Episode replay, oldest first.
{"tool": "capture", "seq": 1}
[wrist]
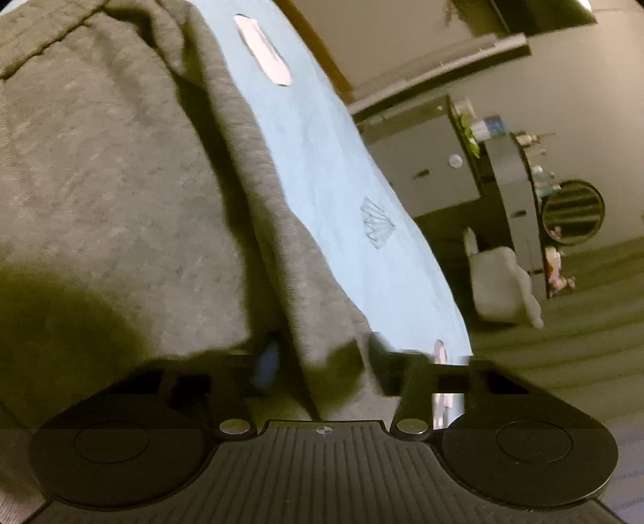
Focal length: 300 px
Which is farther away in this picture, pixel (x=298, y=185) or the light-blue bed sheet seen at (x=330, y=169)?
light-blue bed sheet seen at (x=330, y=169)
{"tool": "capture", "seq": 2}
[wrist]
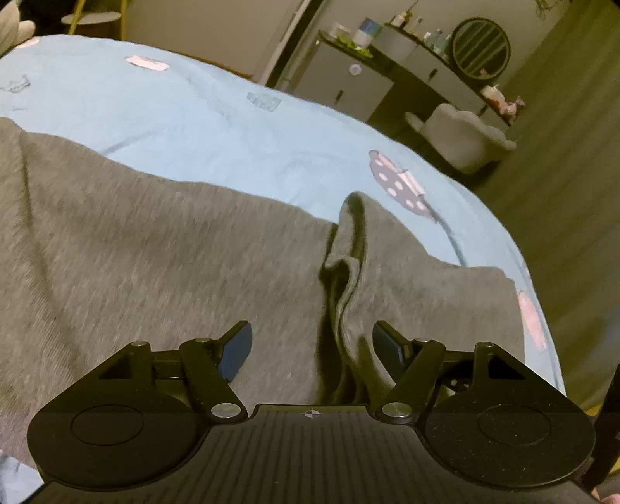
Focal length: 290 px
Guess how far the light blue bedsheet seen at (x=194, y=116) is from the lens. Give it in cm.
29.1
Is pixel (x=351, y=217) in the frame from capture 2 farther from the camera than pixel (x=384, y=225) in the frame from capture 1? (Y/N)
N
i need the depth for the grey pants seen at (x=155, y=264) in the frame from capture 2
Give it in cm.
16.2
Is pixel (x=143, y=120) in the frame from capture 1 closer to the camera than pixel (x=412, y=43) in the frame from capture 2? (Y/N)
Y
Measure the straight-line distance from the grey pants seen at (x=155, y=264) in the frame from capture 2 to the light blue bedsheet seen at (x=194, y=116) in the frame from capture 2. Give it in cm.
21.5
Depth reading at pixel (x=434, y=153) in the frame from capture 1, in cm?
110.0
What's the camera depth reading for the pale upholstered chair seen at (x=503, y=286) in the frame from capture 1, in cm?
114.2
